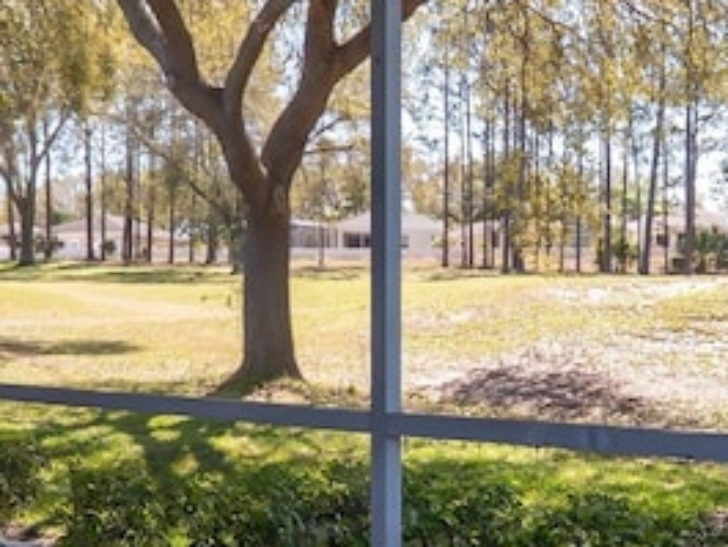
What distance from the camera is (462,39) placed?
385 cm

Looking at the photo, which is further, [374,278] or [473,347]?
[473,347]

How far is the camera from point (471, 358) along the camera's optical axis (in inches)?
139

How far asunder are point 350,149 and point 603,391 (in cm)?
105

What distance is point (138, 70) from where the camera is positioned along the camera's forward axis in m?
4.63

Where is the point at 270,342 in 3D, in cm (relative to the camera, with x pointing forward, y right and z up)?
(378, -29, -22)

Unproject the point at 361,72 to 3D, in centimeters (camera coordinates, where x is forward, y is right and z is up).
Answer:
(371, 0, 60)

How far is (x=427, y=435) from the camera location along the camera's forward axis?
112 inches

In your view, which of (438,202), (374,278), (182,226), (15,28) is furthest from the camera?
(15,28)

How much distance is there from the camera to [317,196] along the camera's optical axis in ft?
12.1

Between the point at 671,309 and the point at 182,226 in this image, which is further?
the point at 182,226

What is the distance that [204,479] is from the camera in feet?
13.3

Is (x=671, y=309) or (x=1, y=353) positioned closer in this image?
(x=671, y=309)

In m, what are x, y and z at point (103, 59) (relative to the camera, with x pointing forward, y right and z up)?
(4.94, -1.03, 0.84)

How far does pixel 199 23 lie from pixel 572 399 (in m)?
2.02

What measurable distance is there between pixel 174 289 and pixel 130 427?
63 centimetres

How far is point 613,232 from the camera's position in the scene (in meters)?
3.36

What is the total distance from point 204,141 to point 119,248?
23.9 inches

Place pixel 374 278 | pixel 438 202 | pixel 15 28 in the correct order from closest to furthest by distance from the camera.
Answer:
pixel 374 278
pixel 438 202
pixel 15 28

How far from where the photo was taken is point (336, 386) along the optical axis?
362cm

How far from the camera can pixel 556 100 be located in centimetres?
365

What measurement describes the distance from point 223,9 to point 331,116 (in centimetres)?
85

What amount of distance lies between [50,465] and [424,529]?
6.42 ft
